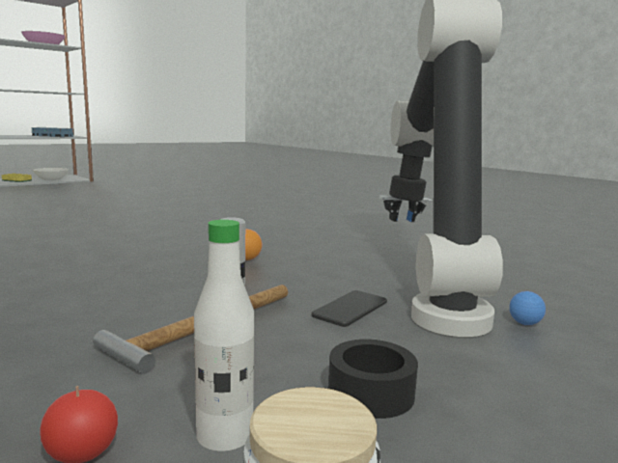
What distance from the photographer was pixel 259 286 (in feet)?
3.266

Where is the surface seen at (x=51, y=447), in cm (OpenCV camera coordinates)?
(-23.6, 19.8, 46.0)

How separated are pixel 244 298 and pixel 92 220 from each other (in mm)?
1201

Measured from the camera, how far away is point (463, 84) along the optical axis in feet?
2.656

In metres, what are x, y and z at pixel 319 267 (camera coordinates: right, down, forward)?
(0.023, 0.082, 1.135)

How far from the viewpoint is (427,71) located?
93.1 cm

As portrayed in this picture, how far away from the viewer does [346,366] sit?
1.946ft

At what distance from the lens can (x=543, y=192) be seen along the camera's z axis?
2.494m

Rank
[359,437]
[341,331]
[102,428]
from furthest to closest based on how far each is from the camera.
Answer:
[341,331], [102,428], [359,437]

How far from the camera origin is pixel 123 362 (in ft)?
2.185

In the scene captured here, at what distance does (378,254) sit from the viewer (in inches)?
49.77

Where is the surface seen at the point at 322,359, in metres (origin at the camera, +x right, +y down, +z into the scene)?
(0.018, 0.181, 0.709)

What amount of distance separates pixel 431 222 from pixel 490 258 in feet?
2.958

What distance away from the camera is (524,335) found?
2.666 ft

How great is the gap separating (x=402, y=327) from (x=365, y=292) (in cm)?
14.7

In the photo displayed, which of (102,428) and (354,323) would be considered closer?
(102,428)

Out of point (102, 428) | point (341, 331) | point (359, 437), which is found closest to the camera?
point (359, 437)

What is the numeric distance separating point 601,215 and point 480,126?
54.11 inches

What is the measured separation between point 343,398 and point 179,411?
1.023 ft

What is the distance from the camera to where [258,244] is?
1.149m

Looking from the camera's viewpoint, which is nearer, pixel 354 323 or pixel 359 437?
pixel 359 437

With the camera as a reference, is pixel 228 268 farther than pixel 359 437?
Yes

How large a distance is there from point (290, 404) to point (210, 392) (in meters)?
0.199
